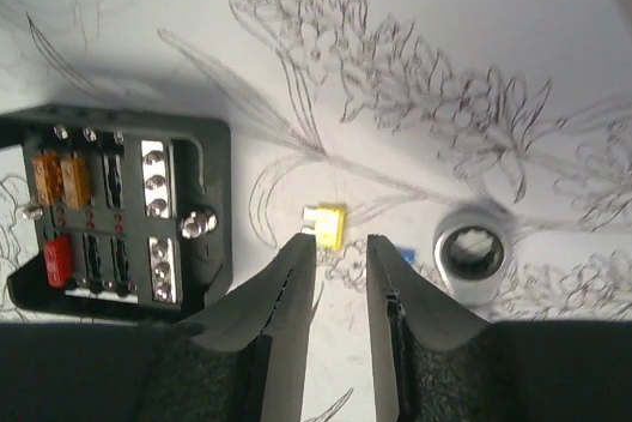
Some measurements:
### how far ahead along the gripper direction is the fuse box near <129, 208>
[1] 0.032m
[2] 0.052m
[1] 0.032m

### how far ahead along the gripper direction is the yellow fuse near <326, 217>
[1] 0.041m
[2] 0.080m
[1] 0.041m

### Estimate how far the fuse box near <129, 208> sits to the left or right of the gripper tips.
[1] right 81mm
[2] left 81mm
[2] left 81mm

